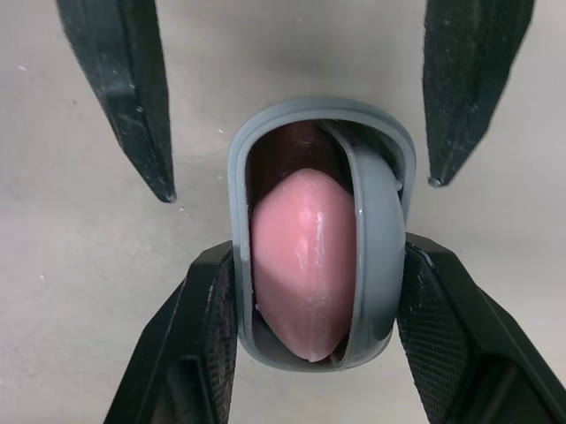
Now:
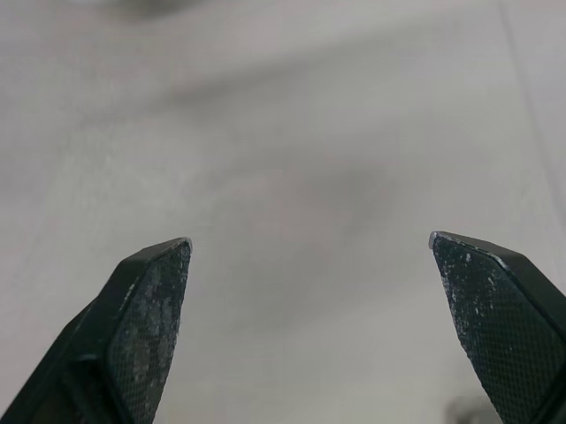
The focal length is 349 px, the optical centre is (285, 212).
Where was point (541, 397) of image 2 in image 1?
on the gripper
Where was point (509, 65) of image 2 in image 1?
out of view
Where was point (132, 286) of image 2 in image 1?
on the gripper
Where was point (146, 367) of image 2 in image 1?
on the gripper
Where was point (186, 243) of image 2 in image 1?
on the gripper
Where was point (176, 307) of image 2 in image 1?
on the gripper
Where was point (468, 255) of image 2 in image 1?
on the gripper
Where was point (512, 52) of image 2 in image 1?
out of view
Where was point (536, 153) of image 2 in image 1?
out of view
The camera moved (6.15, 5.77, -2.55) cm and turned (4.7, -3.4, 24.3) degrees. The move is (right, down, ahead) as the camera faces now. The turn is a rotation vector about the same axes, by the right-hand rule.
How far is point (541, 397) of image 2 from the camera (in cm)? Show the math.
In image 1: it moves with the camera, so can't triangulate
Depth by eye ≈ 6.0 cm
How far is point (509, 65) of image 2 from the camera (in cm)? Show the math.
In image 1: out of view, so can't triangulate
Depth by eye ≈ 19.0 cm
